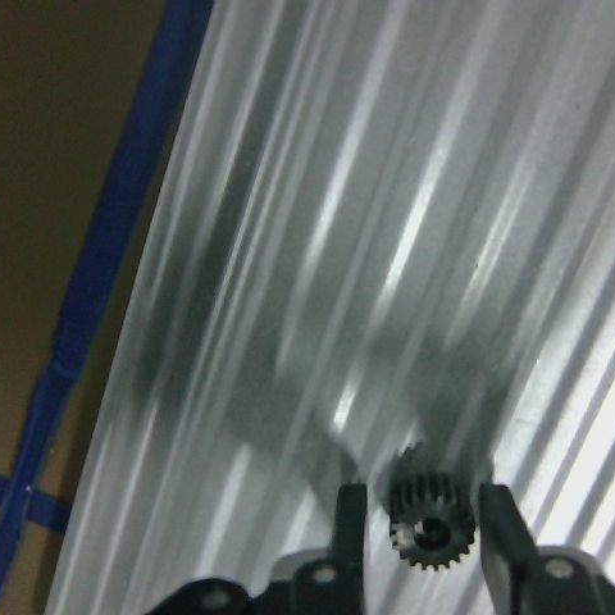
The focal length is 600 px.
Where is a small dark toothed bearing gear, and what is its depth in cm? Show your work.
Pixel: (432, 518)
Opposite edges: (430, 473), (435, 569)
Span in the image = √((435 − 430)² + (569 − 473)²) = 96 px
Real span ≈ 2.3 cm
Distance = focal length × real span / span in the image = 600 × 2.3 / 96 = 14.4 cm
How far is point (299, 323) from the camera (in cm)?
14.6
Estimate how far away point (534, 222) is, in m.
0.14
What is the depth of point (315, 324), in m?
0.15
